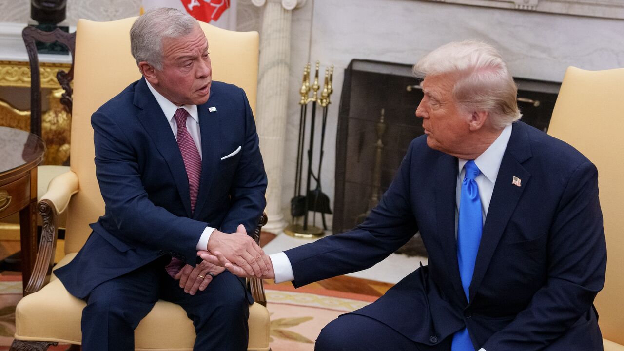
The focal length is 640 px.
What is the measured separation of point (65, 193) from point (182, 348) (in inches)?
30.3

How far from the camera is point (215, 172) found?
214cm

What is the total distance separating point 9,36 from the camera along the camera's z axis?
434cm

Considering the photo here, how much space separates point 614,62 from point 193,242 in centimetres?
310

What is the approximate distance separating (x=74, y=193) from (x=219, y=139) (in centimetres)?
69

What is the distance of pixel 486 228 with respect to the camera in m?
1.79

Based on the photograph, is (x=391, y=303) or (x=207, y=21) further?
(x=207, y=21)

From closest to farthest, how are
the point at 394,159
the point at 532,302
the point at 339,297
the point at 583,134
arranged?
the point at 532,302 < the point at 583,134 < the point at 339,297 < the point at 394,159

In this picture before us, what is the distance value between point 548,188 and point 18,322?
5.30ft

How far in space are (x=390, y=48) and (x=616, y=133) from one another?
2301 mm

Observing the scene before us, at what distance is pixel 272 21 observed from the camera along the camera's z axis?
418 centimetres

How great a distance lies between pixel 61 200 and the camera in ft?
7.48

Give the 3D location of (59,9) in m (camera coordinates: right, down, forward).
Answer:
(-1.70, -1.12, 4.34)

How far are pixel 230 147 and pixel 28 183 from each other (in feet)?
2.81

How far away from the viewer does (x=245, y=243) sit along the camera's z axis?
6.75 feet

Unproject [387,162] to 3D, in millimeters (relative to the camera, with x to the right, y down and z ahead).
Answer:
(497, -89, 4242)

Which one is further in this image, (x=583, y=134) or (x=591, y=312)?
(x=583, y=134)

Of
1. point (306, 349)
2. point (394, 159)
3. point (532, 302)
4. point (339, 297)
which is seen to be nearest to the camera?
point (532, 302)

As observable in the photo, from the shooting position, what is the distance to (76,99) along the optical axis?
100 inches

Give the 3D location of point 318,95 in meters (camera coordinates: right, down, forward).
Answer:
(0.04, -0.55, 4.39)

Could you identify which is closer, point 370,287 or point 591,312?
point 591,312

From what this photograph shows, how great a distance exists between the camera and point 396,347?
1863mm

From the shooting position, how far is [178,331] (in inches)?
77.4
